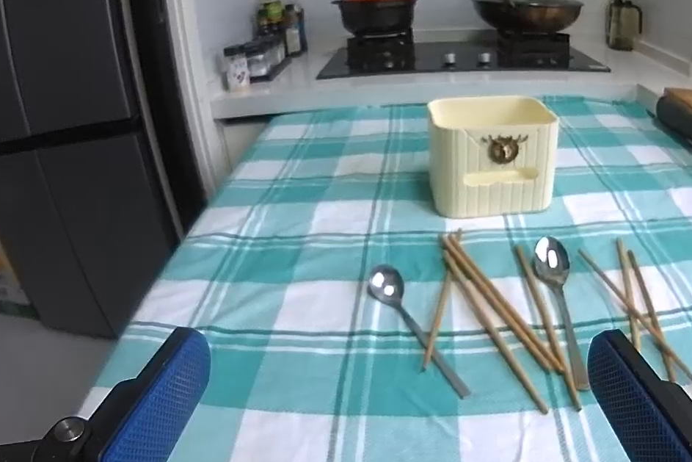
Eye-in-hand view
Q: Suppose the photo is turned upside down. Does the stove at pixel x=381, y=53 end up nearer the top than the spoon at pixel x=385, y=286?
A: no
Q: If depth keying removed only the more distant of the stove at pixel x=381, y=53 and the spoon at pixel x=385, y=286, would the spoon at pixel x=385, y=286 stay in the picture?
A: yes
